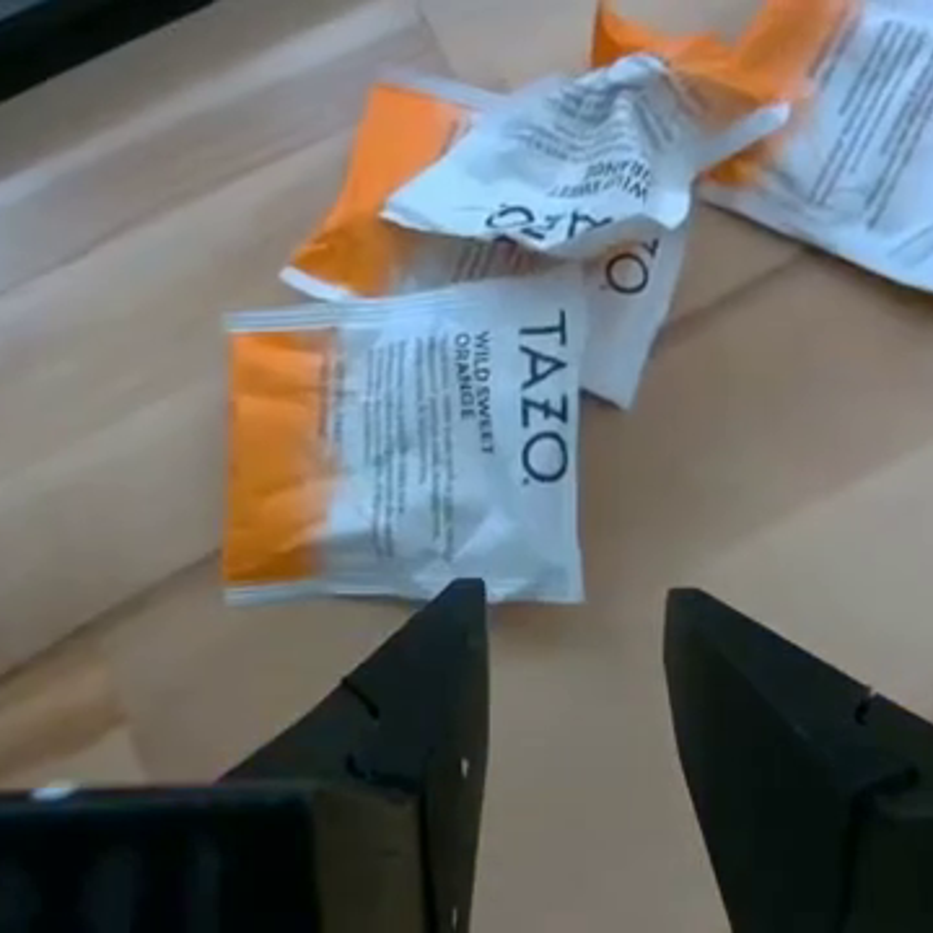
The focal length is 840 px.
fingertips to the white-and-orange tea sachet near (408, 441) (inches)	3.0
